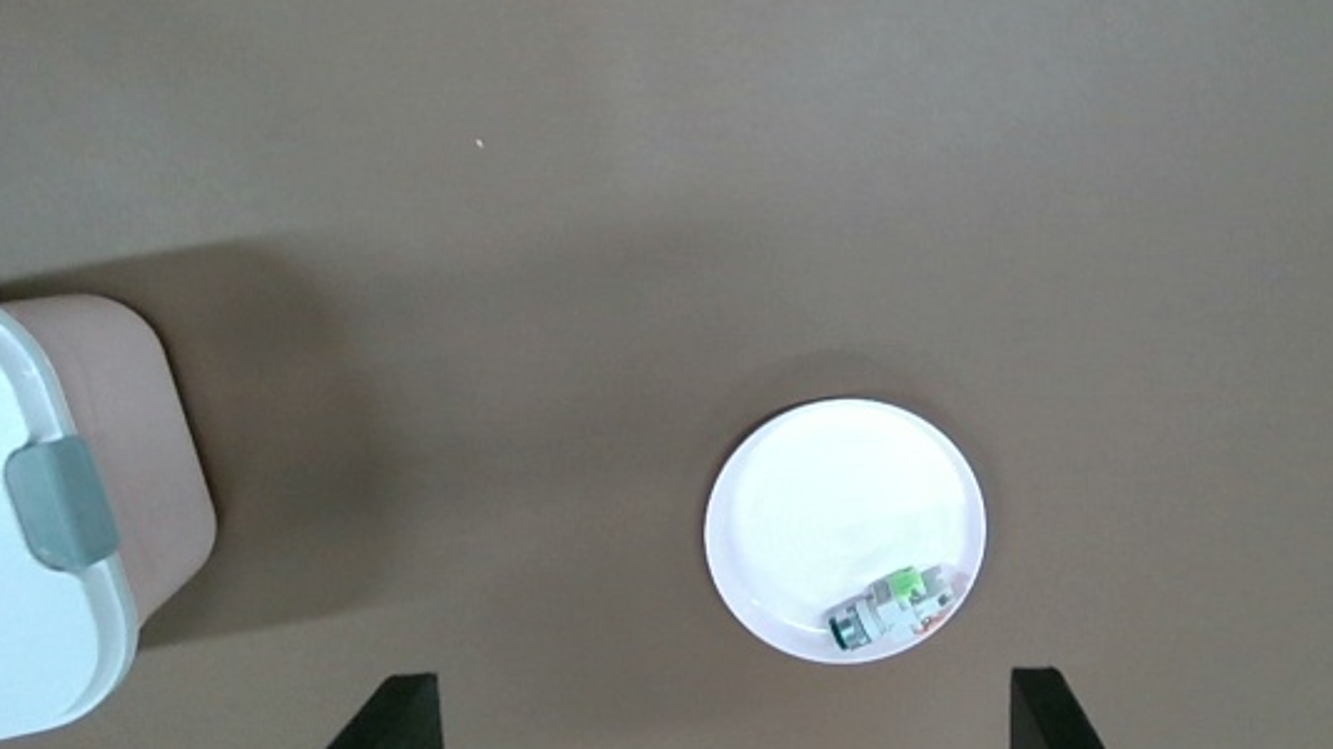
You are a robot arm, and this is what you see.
Edge to edge, the plate @ x=847, y=490 spans 18.6 centimeters.
Measured from the camera, the plate @ x=847, y=490 is 64.0 centimeters away.
